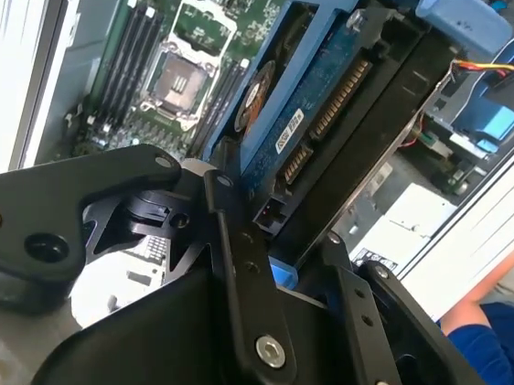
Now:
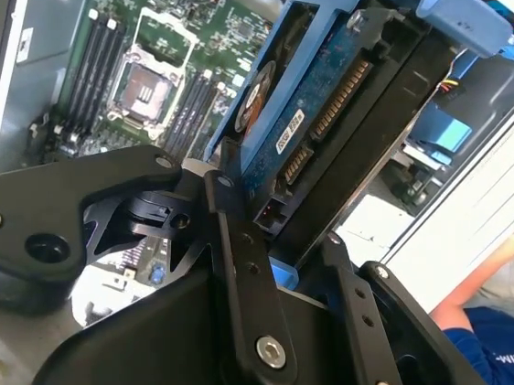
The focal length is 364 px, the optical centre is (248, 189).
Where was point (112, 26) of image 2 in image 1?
[151, 15]
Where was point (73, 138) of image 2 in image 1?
[106, 129]
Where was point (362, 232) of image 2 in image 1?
[404, 222]
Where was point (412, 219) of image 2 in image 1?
[455, 208]
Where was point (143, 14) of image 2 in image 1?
[183, 1]
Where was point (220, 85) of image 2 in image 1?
hidden
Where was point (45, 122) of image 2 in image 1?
[79, 112]
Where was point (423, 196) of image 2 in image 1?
[465, 185]
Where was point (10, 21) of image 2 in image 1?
[64, 4]
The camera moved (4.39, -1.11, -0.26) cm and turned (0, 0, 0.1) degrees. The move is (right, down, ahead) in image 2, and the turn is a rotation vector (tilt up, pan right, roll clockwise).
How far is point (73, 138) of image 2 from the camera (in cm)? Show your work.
Same point in image 1: (106, 129)
Lens distortion: small
Corrected for the turn = (106, 129) rotated by (0, 0, -0.1) degrees = (106, 129)
Parallax in x = 106 - 73 = 33 px
Pixels from centre = 106 - 248 = -142 px
Depth = (focal length * move right - pixels from centre * move ahead) / parallax = (364 * 4.39 - (-142) * (-0.26)) / 33 = (1597.96 - 36.92) / 33 = 1561.04 / 33 = 47.3 cm
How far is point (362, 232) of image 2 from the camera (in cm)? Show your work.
Same point in image 1: (404, 222)
Lens distortion: small
Corrected for the turn = (404, 222) rotated by (0, 0, -0.1) degrees = (404, 222)
Parallax in x = 404 - 362 = 42 px
Pixels from centre = 404 - 248 = 156 px
Depth = (focal length * move right - pixels from centre * move ahead) / parallax = (364 * 4.39 - 156 * (-0.26)) / 42 = (1597.96 - (-40.56)) / 42 = 1638.52 / 42 = 39.0 cm
